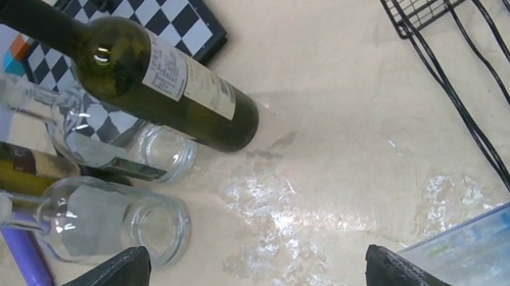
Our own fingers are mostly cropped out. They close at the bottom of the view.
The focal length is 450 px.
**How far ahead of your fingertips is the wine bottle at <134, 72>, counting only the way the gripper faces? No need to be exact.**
24 cm

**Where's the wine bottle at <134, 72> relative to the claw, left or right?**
Left

